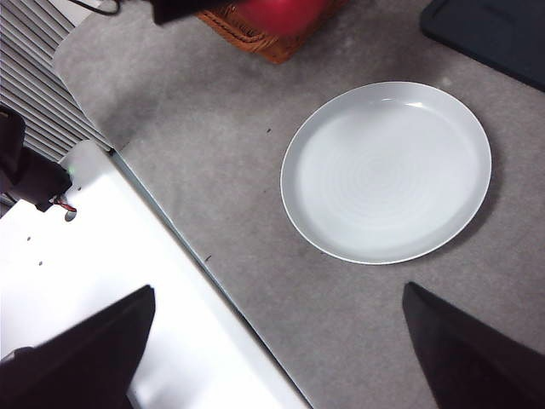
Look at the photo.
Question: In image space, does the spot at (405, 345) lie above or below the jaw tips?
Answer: below

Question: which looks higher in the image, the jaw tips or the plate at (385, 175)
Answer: the plate at (385, 175)

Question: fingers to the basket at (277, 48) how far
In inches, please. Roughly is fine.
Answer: 15

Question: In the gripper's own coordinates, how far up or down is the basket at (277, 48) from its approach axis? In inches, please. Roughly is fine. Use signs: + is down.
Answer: -3

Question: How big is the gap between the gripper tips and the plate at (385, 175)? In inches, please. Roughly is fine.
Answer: 10

